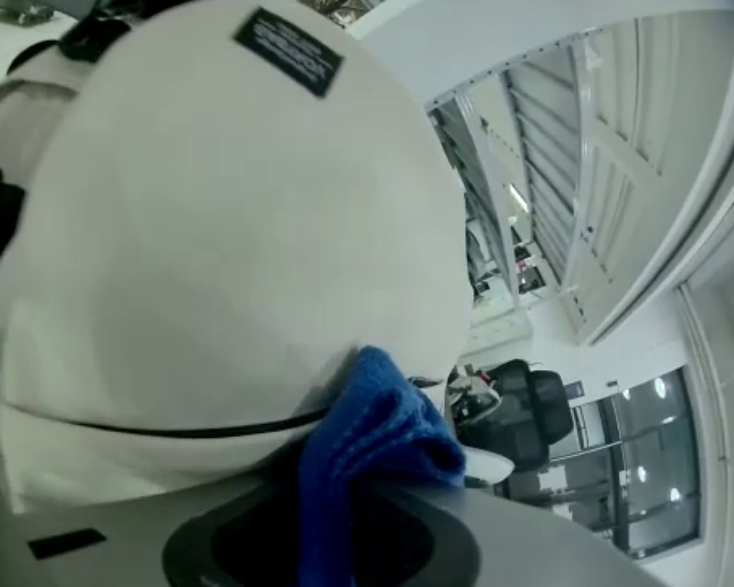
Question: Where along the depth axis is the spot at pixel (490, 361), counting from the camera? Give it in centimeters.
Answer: 487.5

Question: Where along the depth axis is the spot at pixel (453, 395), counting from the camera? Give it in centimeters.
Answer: 91.7

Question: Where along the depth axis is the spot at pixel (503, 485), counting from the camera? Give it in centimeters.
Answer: 381.3

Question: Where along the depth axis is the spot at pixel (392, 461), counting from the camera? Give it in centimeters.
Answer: 8.2

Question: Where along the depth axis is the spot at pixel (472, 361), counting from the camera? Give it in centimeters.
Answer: 506.1

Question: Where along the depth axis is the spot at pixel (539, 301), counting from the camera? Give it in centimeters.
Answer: 199.6

